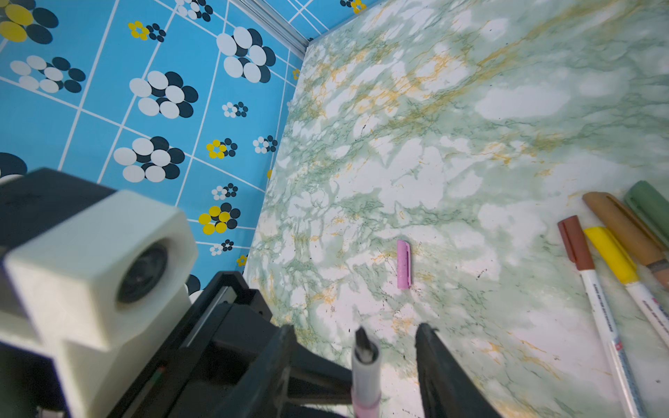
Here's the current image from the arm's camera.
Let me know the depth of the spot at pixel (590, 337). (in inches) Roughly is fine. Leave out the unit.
7

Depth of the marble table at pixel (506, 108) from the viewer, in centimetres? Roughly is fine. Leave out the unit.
26

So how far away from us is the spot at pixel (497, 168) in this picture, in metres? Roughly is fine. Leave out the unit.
0.25

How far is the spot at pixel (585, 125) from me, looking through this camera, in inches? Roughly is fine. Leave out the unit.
8

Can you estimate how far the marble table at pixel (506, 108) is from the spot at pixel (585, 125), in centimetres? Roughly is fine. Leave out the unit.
7

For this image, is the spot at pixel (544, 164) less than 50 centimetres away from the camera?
yes

